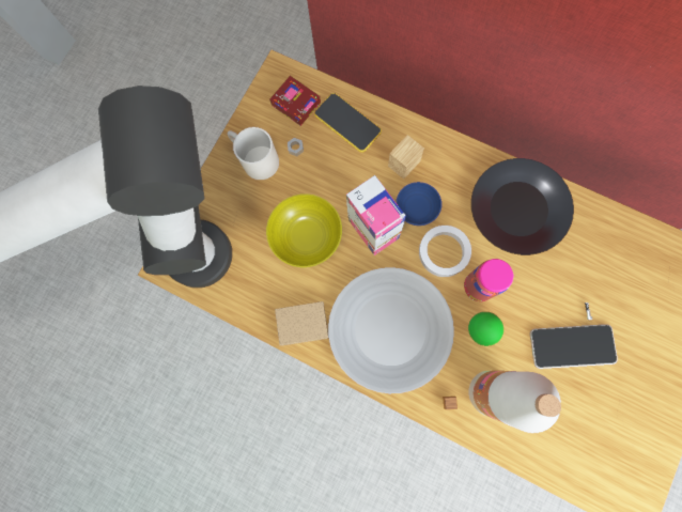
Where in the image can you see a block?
(405,156)

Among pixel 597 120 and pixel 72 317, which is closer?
pixel 597 120

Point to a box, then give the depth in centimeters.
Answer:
(374, 215), 89.4 centimeters

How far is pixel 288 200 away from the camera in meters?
1.037

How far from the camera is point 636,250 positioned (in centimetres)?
103.0

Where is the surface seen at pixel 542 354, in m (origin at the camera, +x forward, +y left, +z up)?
(0.986, -0.393, -0.192)

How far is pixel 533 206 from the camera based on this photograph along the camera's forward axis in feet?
3.457

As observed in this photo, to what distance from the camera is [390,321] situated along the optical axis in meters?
1.015

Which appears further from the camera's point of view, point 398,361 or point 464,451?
point 464,451

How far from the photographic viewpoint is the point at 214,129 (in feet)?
6.441

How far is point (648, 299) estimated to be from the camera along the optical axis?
39.70 inches

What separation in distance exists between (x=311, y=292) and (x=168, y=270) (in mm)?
286

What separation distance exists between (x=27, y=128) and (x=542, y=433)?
210.0cm

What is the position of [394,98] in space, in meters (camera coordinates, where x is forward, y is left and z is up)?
(1.477, -0.158, 0.459)

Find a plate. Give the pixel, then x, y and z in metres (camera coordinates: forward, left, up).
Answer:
(390, 330), at (1.011, -0.099, -0.150)

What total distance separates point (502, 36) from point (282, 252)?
2.088ft

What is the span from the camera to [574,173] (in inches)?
54.62

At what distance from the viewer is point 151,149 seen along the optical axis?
21.43 inches

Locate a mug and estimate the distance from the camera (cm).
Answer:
(253, 151), 110.4 cm

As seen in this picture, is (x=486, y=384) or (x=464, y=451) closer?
(x=486, y=384)

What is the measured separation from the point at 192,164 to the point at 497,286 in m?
0.567
